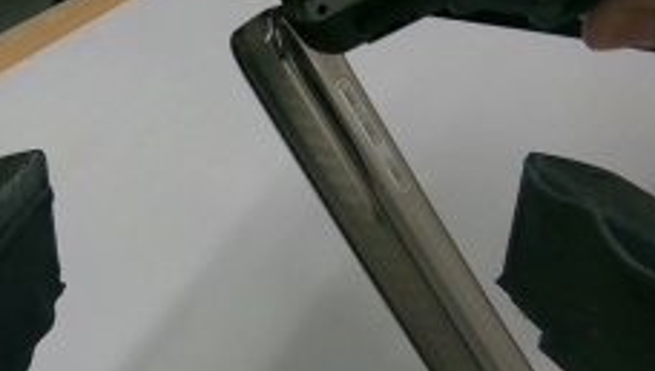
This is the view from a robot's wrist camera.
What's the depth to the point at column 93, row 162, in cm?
around 37 cm
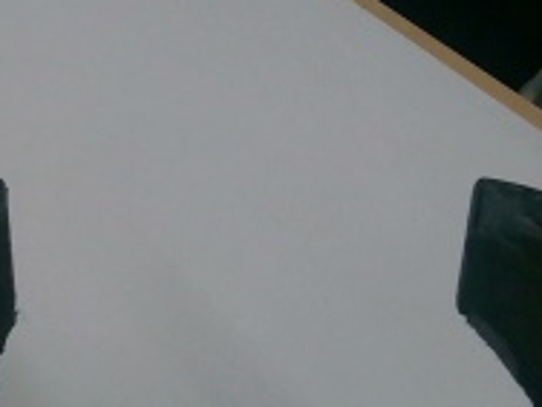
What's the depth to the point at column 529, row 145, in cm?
around 40 cm
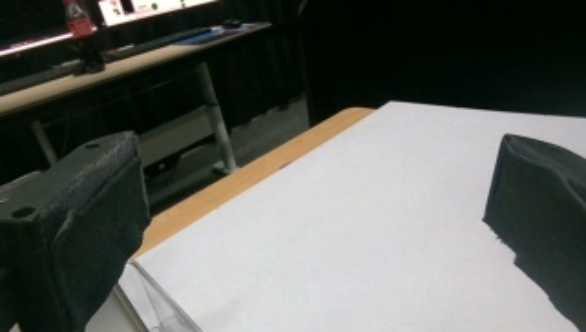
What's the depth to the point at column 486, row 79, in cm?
around 119 cm
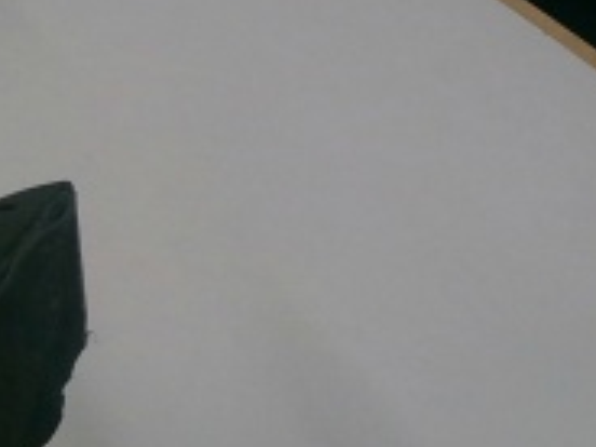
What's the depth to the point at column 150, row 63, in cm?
around 28 cm
